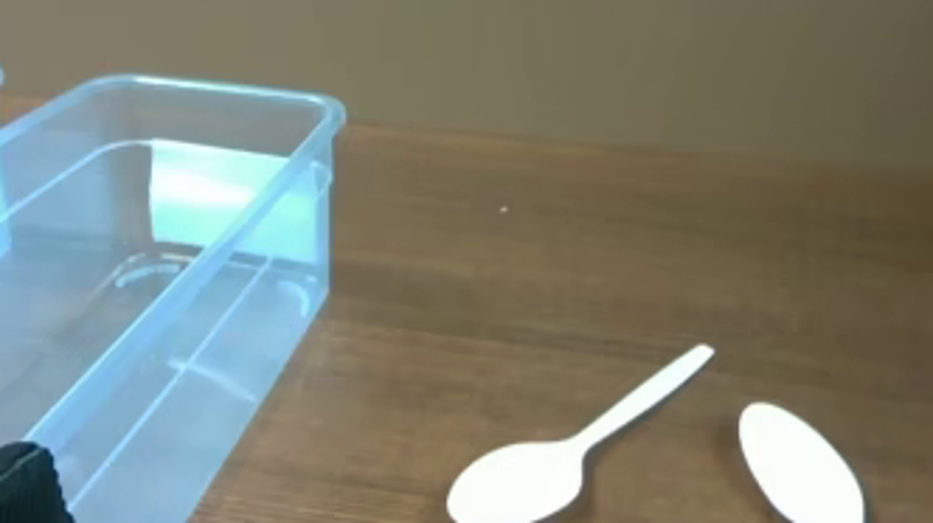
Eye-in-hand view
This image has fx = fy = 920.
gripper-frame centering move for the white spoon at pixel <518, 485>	right 0.003 meters / down 0.179 meters
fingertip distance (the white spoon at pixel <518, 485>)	0.258 meters
